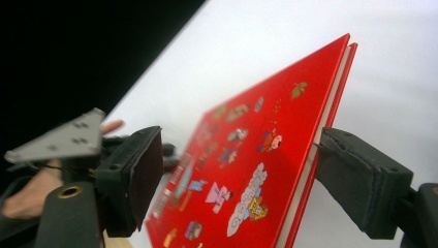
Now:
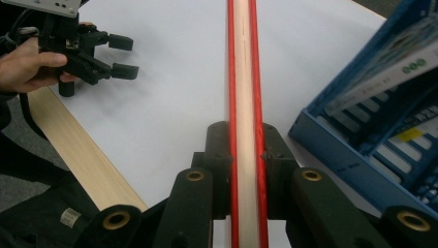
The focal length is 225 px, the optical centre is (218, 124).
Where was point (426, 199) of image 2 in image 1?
out of view
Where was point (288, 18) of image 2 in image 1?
[353, 34]
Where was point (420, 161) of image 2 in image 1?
out of view
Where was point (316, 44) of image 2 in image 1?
[415, 50]
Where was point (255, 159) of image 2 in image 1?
moved
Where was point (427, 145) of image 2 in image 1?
out of view
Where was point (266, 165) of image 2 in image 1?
on the gripper
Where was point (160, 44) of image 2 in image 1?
[199, 113]
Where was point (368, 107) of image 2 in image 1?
out of view
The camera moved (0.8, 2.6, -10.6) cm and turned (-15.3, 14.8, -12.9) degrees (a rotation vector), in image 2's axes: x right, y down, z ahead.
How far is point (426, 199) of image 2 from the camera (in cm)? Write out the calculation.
Match in image 1: out of view, so can't triangulate
Depth by eye ≈ 25.9 cm
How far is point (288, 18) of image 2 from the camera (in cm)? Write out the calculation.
Match in image 1: (353, 34)
Lens distortion: small
Without the rotation = (353, 34) rotated by (15.3, -14.8, 12.9) degrees = (317, 1)
Disparity in x = 317 - 288 = 29 px
Pixels from centre = 317 - 218 = 99 px
Depth = (focal length × move right - pixels from centre × move ahead) / disparity = (225 × 0.8 - 99 × (-10.6)) / 29 = (180 - (-1049.4)) / 29 = 1229.4 / 29 = 42.4 cm
